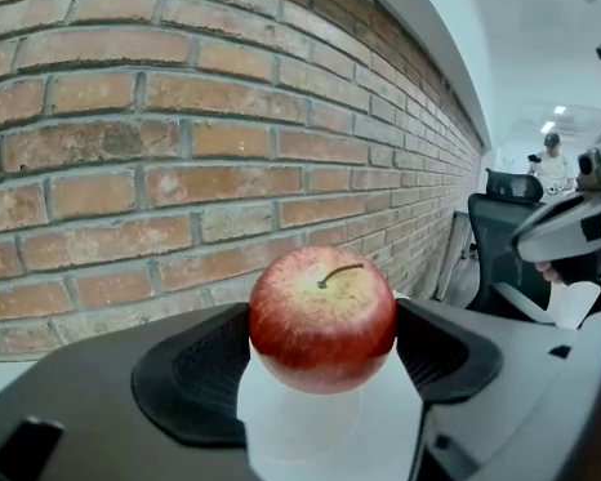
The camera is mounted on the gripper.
How much distance lies between the spot at 409,176 and the spot at 293,298, point to point?
A) 12cm B) 63cm C) 21cm D) 37cm
Answer: B) 63cm
i need the depth for the spot at 409,176
A) 29cm B) 54cm C) 187cm D) 101cm
Answer: B) 54cm
The spot at 194,182 is less than 9cm from camera, true?
A) No B) Yes
Answer: A) No
What's the z-distance of the spot at 293,298 from the camera?
A) 4cm B) 13cm C) 7cm D) 3cm
Answer: C) 7cm
